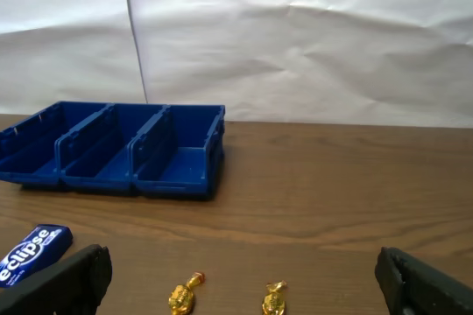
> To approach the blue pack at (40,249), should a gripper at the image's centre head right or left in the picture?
left
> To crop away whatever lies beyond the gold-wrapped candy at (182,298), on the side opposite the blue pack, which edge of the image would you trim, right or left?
right
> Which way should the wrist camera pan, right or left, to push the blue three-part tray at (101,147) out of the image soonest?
right
